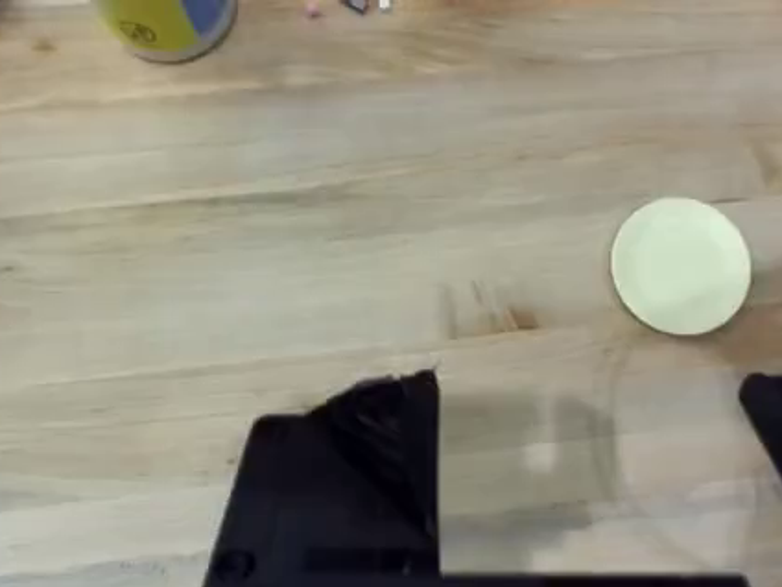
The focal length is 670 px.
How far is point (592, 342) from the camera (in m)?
0.543
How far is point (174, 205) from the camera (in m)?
0.546
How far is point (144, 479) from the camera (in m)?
0.513
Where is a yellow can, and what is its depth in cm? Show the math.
Position in the image: (163, 28)
Edge pixels: (113, 32), (229, 32)
Size in the image = 229 − 113 = 116 px
True size ≈ 8.9 cm
Depth = focal length × true size / size in the image = 670 × 8.9 / 116 = 51.4 cm
